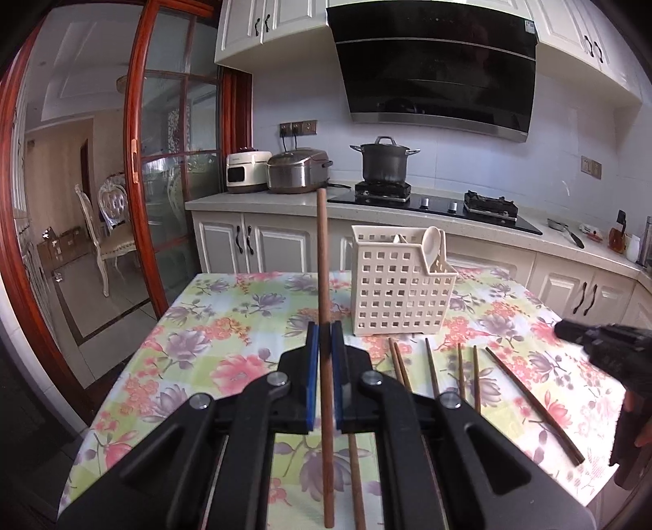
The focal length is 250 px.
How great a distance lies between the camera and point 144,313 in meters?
1.611

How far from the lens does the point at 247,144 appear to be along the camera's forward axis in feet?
4.874

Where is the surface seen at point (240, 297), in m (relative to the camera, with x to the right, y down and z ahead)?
(-0.163, 0.057, 0.467)

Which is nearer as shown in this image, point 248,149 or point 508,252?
point 508,252

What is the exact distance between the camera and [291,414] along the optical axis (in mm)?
62

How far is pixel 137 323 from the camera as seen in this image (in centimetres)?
148.9

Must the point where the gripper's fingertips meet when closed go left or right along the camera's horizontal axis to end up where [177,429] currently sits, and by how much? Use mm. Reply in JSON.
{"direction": "left", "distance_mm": 39}

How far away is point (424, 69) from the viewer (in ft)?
2.517

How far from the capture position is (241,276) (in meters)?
0.552

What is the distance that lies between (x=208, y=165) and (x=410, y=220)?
4.352ft

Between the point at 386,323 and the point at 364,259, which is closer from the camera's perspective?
the point at 364,259

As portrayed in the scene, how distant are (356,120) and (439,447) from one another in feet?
4.423

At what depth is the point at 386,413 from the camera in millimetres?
58

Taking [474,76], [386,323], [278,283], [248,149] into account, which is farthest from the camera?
[248,149]

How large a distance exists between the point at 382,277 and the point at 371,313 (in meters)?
0.058

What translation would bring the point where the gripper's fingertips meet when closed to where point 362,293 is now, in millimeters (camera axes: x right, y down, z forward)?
(51, -1, 207)

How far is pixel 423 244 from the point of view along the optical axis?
0.369 metres

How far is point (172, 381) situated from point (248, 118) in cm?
165.5

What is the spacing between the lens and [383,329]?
0.359 metres

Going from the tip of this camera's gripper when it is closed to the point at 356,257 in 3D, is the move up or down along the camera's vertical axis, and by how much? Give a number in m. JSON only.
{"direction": "up", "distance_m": 0.050}

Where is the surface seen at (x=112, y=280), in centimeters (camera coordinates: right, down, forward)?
(-236.3, 13.4, 205.7)

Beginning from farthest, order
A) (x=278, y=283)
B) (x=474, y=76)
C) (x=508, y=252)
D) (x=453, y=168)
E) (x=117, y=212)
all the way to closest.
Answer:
1. (x=117, y=212)
2. (x=453, y=168)
3. (x=474, y=76)
4. (x=508, y=252)
5. (x=278, y=283)

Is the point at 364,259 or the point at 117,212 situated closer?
the point at 364,259

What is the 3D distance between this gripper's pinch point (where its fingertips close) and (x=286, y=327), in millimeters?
270

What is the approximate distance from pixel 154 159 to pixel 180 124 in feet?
0.891

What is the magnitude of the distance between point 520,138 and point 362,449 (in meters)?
1.344

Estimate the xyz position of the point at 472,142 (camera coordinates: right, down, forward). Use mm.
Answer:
(747, -639, 992)
